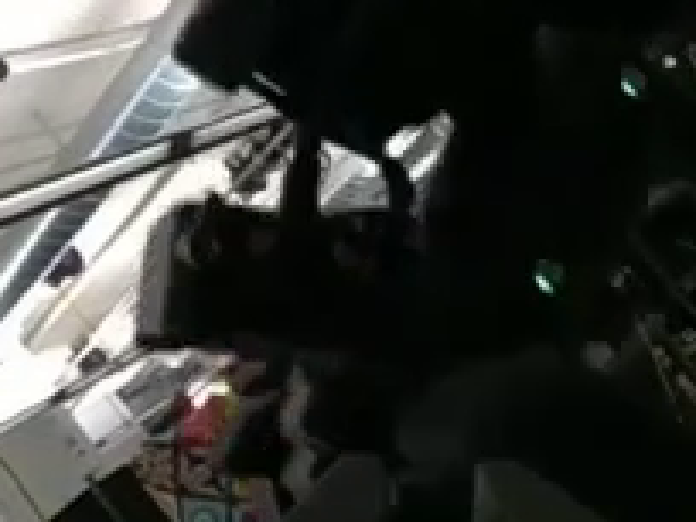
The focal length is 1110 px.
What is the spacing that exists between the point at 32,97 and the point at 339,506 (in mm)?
4585

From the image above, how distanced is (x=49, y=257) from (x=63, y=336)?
434mm

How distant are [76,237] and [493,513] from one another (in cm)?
507.8

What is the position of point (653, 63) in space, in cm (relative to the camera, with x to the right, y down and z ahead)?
(8.3, -5.4, 30.5)

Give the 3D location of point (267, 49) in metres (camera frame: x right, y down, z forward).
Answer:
(-0.019, -0.050, 0.265)

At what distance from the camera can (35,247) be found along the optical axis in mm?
4919

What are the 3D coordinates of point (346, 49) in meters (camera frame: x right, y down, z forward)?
(-0.001, -0.050, 0.264)

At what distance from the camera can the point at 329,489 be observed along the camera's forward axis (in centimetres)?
9.5

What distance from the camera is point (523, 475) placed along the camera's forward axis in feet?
0.332

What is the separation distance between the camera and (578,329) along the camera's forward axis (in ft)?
0.886

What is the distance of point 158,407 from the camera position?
17.469ft

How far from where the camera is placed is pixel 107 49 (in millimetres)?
4581

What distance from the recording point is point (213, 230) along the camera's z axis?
0.793 ft

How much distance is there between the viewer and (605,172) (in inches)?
11.10

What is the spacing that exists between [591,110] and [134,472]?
5126 mm

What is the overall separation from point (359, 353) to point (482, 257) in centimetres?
3.8

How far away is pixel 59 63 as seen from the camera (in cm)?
437.7

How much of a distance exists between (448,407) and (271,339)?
0.179ft
